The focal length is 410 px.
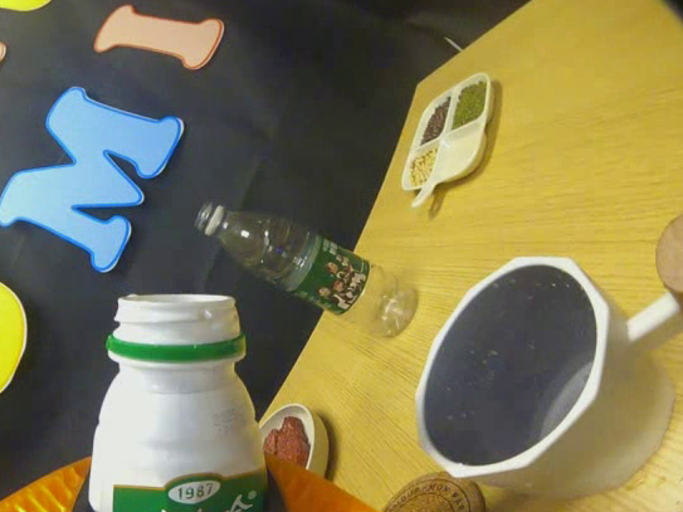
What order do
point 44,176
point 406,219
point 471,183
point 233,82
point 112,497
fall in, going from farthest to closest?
point 233,82 → point 44,176 → point 406,219 → point 471,183 → point 112,497

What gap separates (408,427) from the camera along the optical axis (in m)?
0.247

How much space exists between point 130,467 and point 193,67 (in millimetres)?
868

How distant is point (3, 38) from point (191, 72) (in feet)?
1.680

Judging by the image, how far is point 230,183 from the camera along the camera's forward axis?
719mm

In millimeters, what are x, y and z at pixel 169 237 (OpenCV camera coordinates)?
(-292, -41, 665)

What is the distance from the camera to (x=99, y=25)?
2.267 feet

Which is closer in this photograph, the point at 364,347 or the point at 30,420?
the point at 364,347

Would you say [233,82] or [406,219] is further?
[233,82]

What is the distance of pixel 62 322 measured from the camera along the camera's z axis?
1.880ft

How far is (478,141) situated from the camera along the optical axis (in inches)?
14.83

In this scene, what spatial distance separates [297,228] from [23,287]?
568 millimetres

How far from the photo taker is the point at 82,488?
0.083m

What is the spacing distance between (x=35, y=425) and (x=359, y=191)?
78.2cm

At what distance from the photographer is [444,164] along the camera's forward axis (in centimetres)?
42.9

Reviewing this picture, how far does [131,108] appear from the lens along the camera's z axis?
2.260 feet

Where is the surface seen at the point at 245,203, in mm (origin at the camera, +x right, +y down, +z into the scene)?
(-166, -109, 720)
